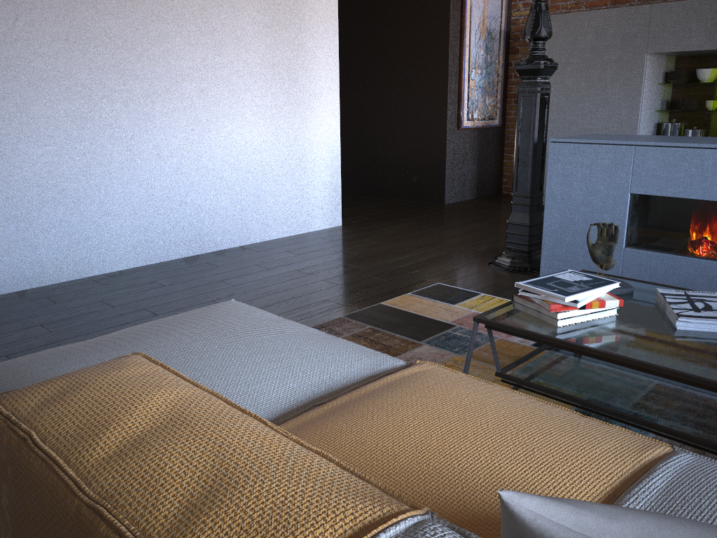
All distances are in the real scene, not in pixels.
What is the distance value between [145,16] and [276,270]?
1.79m

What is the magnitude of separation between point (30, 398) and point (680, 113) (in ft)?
20.4

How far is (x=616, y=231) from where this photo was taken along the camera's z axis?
7.37 ft

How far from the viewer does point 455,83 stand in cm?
628

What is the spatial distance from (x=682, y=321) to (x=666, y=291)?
0.28 meters

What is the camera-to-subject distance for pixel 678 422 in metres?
1.71

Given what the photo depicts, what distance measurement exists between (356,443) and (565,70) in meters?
5.39

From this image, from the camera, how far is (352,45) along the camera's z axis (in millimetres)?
6978

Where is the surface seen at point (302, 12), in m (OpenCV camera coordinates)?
(-0.43, -2.00, 4.76)

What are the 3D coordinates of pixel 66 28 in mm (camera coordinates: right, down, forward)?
(-1685, -1413, 3587)

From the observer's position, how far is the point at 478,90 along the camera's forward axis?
6494mm

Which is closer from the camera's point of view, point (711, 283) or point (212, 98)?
point (711, 283)

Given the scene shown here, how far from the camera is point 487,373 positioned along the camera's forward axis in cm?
247

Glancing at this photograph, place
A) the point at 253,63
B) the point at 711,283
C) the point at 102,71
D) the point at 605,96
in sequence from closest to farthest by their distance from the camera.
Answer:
the point at 711,283
the point at 102,71
the point at 253,63
the point at 605,96

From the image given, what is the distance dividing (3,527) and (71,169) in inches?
128

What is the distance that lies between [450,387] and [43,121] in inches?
124

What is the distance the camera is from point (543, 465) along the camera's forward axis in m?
1.14

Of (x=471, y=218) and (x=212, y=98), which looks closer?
(x=212, y=98)

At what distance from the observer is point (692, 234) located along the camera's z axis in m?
3.14

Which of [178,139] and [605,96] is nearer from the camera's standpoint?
[178,139]

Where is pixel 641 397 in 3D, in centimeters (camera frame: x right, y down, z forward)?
(85, 37, 185)

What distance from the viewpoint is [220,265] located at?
4.17 meters

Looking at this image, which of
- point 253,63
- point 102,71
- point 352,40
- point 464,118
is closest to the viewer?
point 102,71
